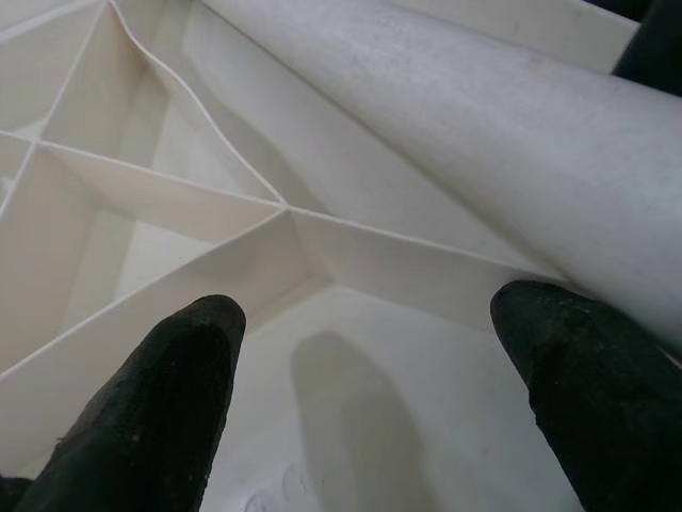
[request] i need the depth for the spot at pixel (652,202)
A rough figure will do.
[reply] 7cm
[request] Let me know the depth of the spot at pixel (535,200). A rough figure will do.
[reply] 8cm
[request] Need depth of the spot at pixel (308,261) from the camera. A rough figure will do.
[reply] 13cm
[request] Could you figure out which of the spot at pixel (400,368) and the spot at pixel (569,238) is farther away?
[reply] The spot at pixel (400,368)
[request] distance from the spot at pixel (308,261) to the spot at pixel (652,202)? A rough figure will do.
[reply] 9cm
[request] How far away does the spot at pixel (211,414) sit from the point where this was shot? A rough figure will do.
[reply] 7cm
